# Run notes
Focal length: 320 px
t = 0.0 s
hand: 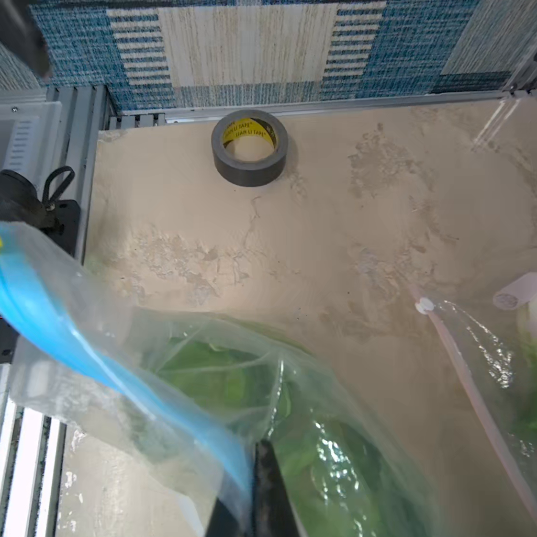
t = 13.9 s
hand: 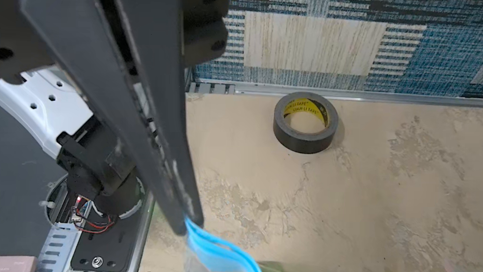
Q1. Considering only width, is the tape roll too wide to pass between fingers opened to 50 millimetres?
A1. Yes.

